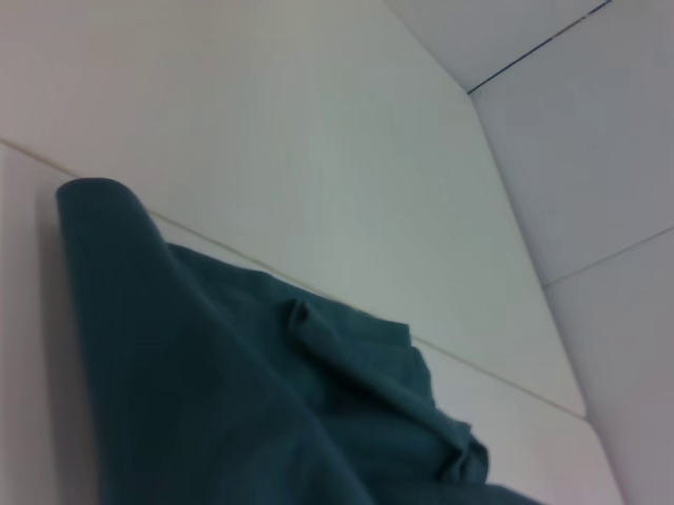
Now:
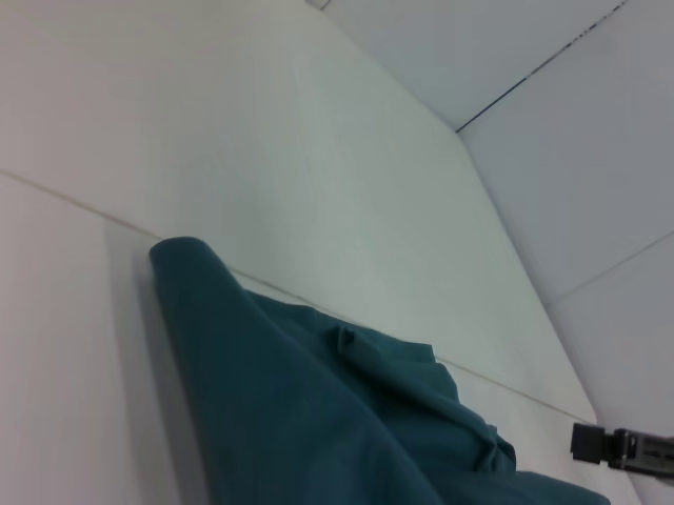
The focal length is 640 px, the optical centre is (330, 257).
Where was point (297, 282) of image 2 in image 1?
[256, 243]
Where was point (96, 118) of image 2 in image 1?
[16, 24]
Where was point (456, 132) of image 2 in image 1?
[468, 93]
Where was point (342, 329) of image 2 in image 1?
[299, 304]
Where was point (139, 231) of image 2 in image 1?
[49, 166]
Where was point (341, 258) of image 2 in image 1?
[315, 219]
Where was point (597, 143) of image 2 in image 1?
[618, 116]
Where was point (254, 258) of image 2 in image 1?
[204, 210]
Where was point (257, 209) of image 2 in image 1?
[217, 154]
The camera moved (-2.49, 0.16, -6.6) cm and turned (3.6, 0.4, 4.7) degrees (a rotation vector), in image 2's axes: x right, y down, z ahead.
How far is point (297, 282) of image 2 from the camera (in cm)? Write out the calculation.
In image 1: (256, 243)
Lens distortion: small
With the camera's turn undone = (256, 243) rotated by (-3.6, -0.4, -4.7) degrees = (252, 289)
Shift in x = 252 - 297 = -45 px
Pixels from centre = 252 - 330 = -78 px
Depth = (focal length * move right - pixels from centre * move ahead) / shift = (640 * (-2.49) - (-78) * (-6.6)) / (-45) = (-1593.6 - 514.8) / (-45) = -2108.4 / (-45) = 46.9 cm
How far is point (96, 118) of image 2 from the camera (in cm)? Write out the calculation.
In image 1: (16, 24)
Lens distortion: small
With the camera's turn undone = (16, 24) rotated by (-3.6, -0.4, -4.7) degrees = (0, 94)
Shift in x = 0 - 96 = -96 px
Pixels from centre = 0 - 330 = -330 px
Depth = (focal length * move right - pixels from centre * move ahead) / shift = (640 * (-2.49) - (-330) * (-6.6)) / (-96) = (-1593.6 - 2178) / (-96) = -3771.6 / (-96) = 39.3 cm
